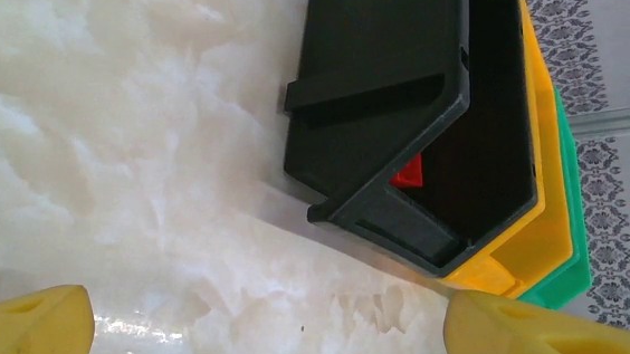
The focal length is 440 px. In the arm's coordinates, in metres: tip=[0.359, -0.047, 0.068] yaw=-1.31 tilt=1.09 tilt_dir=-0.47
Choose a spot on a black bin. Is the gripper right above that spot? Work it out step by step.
Black bin: at (412, 68)
Going straight down, the gripper lands at: (121, 298)
Error right in the picture: about 0.064 m
Error up in the picture: about 0.077 m
Picture right, in the arm's axes = (cos(yaw), sin(yaw)) = (cos(-1.31), sin(-1.31)) = (0.258, -0.966)
Picture up, in the arm's axes = (-sin(yaw), cos(yaw)) = (0.966, 0.258)
Move = error right * picture right + error up * picture up = 0.064 * (0.258, -0.966) + 0.077 * (0.966, 0.258) = (0.091, -0.042) m
Goal = tip + move = (0.359, -0.047) + (0.091, -0.042) = (0.450, -0.089) m
Distance to move = sqrt(0.091^2 + (-0.042)^2) = 0.100 m
Lined up (within 0.02 m)? 0.100 >= 0.02, so no
